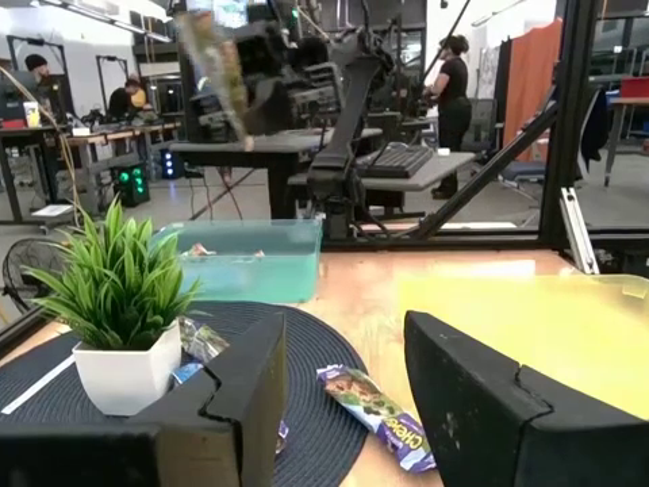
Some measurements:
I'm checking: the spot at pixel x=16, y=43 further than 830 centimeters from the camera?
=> No
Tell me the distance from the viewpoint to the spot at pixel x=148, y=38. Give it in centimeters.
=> About 468.2 centimeters
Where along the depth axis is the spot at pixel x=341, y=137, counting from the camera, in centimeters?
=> About 73.8 centimeters
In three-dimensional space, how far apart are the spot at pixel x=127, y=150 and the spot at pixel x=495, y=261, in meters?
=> About 4.566 meters
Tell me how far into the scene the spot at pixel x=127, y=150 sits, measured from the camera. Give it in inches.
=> About 177.4 inches
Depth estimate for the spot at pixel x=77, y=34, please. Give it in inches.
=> About 179.8 inches
